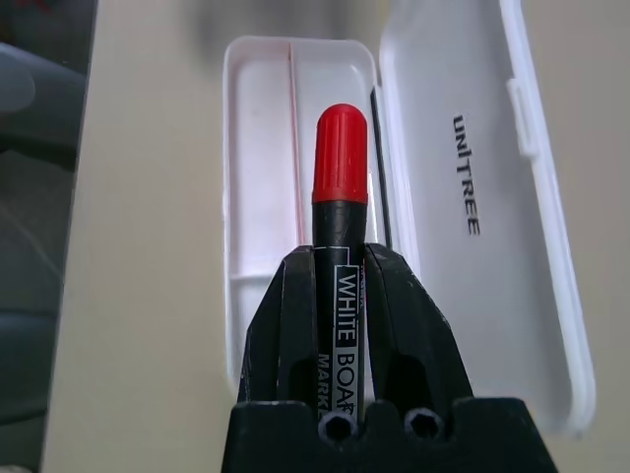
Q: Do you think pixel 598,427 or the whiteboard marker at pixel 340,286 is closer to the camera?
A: whiteboard marker at pixel 340,286
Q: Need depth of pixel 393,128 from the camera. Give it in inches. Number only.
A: 8.1
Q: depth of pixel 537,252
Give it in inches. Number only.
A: 4.6
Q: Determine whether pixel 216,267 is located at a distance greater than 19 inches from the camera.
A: No.
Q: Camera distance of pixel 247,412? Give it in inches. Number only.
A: 2.4
